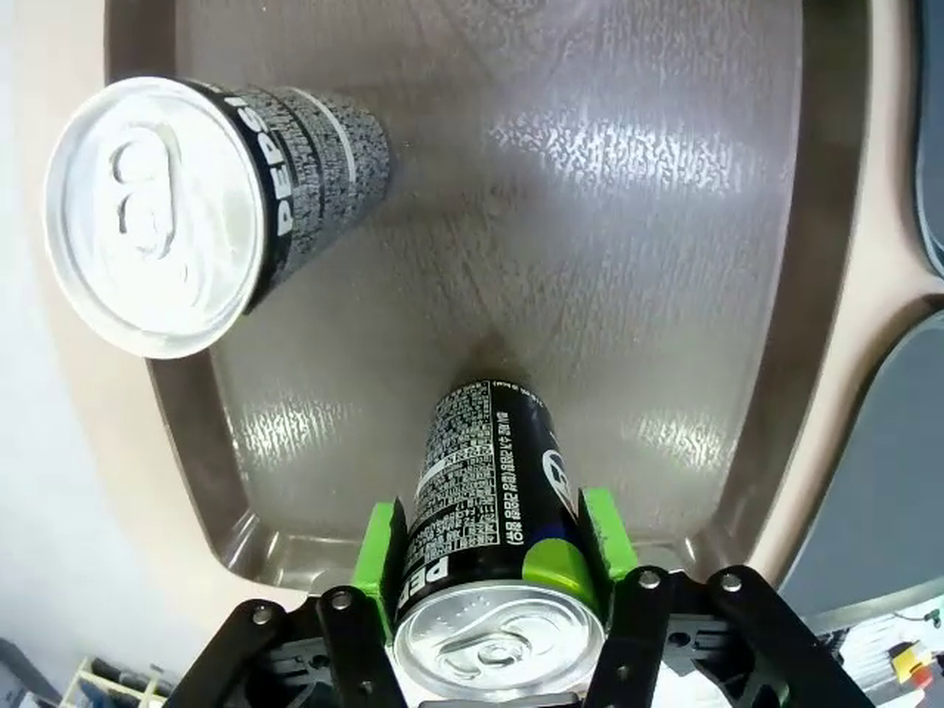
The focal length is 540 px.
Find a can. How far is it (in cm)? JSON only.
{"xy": [496, 604], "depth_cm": 10.0}
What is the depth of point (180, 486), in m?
0.268
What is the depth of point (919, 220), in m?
0.182
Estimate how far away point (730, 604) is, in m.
0.091
